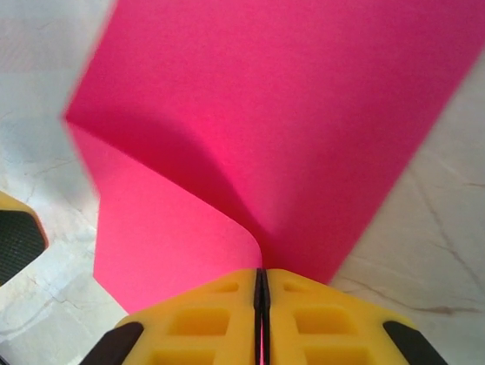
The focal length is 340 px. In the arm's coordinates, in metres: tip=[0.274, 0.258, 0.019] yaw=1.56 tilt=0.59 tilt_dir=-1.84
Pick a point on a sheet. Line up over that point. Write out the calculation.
Sheet: pixel (312, 104)
Going straight down, the gripper lands at: (278, 269)
Error right in the picture: about 0.009 m
Error up in the picture: about 0.049 m
Picture right, in the arm's axes = (cos(yaw), sin(yaw)) = (cos(1.56), sin(1.56)) = (0.011, 1.000)
Picture up, in the arm's axes = (-sin(yaw), cos(yaw)) = (-1.000, 0.011)
Move = error right * picture right + error up * picture up = 0.009 * (0.011, 1.000) + 0.049 * (-1.000, 0.011) = (-0.049, 0.010) m
Target = tip + move = (0.274, 0.258) + (-0.049, 0.010) = (0.225, 0.268) m
Distance to move = sqrt((-0.049)^2 + 0.010^2) = 0.050 m
Lined up before the move (within 0.02 m)? 0.050 >= 0.02, so no
